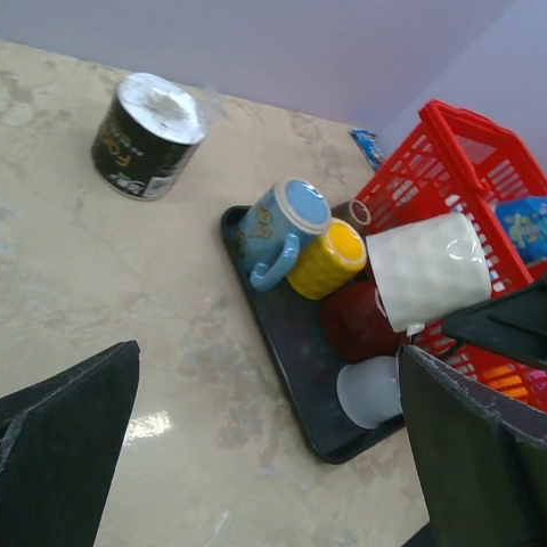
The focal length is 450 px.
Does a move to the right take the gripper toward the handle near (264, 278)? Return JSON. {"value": false}
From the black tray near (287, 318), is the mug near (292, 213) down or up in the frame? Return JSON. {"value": "up"}
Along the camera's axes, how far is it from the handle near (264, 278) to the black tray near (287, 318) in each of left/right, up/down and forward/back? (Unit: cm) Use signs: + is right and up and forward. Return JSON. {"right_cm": 2.6, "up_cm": -5.2, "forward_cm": 5.9}
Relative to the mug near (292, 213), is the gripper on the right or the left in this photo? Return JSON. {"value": "left"}
